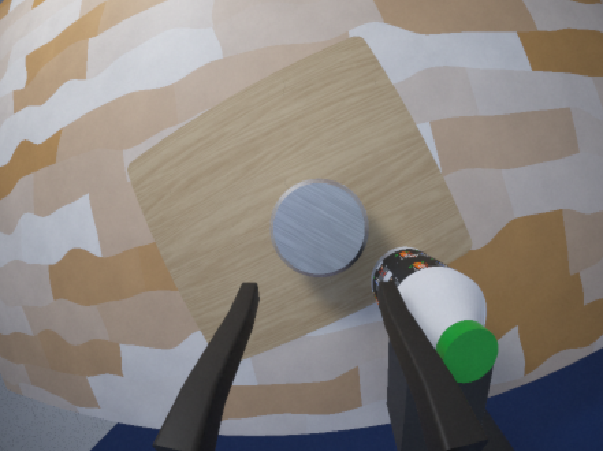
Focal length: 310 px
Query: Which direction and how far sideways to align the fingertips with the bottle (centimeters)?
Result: right: 6.6
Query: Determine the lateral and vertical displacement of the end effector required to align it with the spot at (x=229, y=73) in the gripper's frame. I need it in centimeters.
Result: left: 9.3; up: 13.2
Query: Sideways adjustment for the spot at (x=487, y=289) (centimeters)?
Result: right: 17.7
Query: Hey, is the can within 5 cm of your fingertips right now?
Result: no
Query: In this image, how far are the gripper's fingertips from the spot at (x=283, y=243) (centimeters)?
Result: 9.5
